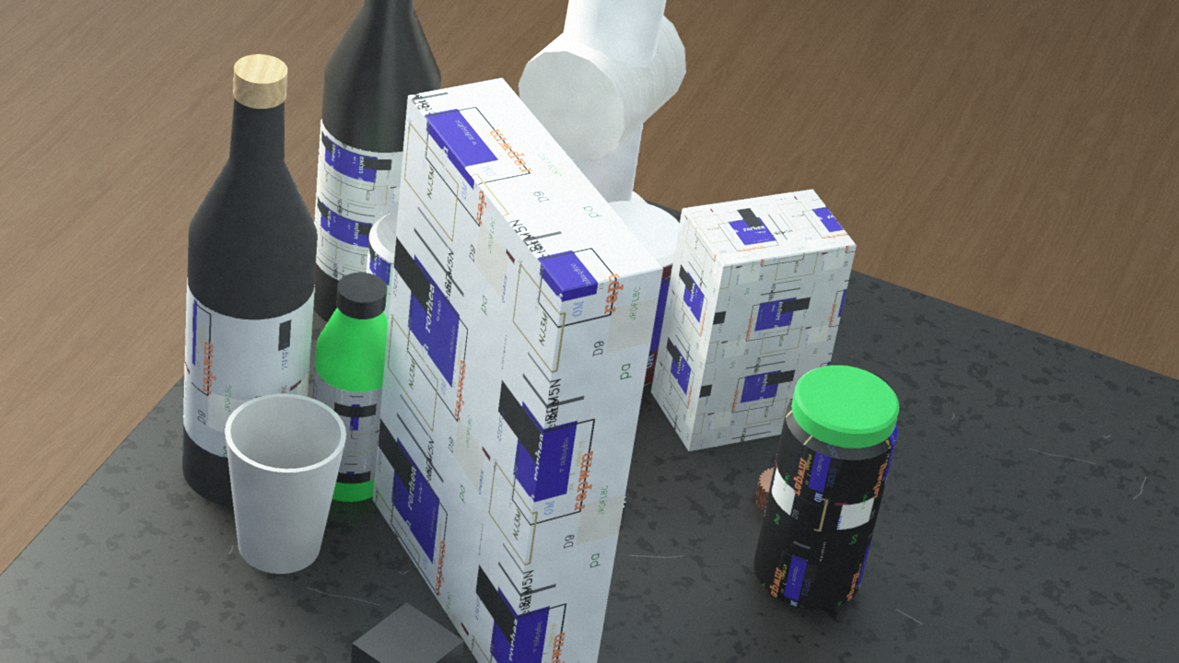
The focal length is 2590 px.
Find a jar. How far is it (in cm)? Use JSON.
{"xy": [826, 487], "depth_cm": 153.9}
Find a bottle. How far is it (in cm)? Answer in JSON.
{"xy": [246, 280], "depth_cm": 151.0}
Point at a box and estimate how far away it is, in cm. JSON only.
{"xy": [509, 377], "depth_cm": 140.9}
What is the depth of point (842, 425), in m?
1.517
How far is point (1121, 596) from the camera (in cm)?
165.1
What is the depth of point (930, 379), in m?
1.804
